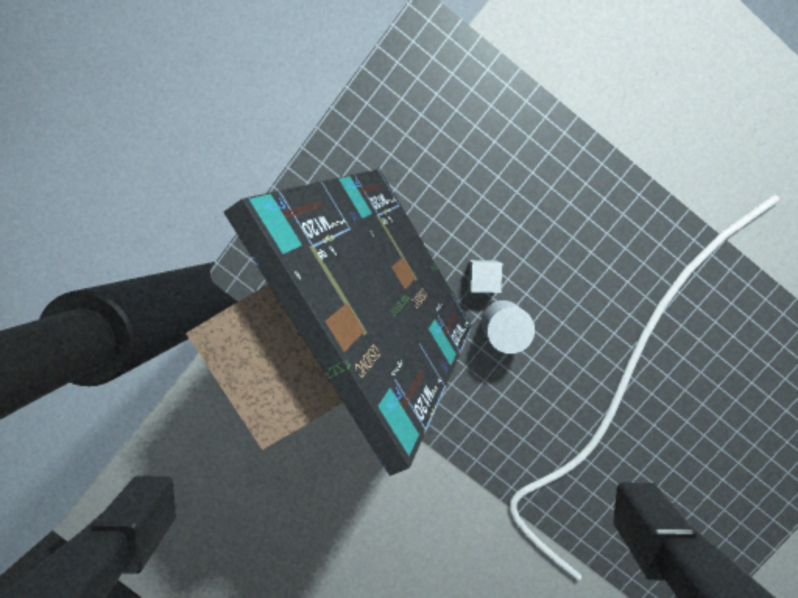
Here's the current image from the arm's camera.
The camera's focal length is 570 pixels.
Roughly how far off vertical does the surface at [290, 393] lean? 90°.
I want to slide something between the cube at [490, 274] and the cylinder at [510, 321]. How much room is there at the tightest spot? 1 cm.
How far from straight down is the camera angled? 8°.
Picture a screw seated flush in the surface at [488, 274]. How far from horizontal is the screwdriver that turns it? 90°.
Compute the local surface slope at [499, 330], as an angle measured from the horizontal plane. 0°.
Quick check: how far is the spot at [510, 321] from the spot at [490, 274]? 5 cm.
